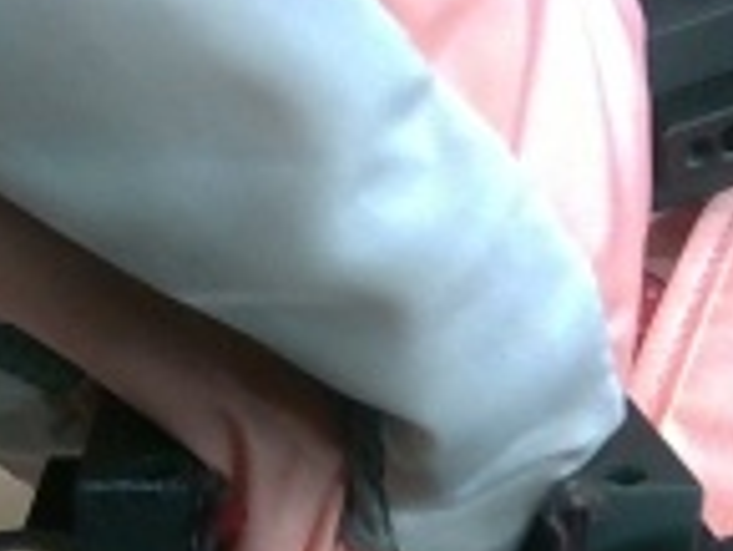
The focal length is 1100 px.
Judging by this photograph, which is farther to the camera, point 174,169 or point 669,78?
point 669,78

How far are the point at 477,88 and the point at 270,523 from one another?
34 mm

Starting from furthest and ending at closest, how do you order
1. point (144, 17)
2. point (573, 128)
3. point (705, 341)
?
point (705, 341), point (573, 128), point (144, 17)

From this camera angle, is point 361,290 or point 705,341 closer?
point 361,290

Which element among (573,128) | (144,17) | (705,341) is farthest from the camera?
(705,341)

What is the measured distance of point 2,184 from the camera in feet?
0.207

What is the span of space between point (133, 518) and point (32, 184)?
26mm

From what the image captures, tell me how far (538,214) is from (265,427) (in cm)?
2.4

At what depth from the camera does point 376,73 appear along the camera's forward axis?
0.063m

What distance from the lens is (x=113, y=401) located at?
85 millimetres

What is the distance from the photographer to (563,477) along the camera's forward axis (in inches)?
3.21

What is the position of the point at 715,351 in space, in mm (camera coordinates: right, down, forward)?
(31, 7, 103)

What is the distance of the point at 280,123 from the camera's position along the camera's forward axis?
0.200 feet

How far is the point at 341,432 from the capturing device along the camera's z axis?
81 mm

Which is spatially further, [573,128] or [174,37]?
[573,128]

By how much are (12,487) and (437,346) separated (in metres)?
0.214

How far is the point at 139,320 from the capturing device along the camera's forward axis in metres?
0.077

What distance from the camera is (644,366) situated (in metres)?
0.102

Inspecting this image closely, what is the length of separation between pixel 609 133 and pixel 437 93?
25mm

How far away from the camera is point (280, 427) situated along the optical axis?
3.14 inches

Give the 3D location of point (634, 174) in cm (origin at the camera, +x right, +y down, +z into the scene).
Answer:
(2.1, -0.8, 9.1)

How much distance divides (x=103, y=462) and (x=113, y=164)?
0.087 feet

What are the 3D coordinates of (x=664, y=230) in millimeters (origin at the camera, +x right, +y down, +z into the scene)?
(31, -5, 121)
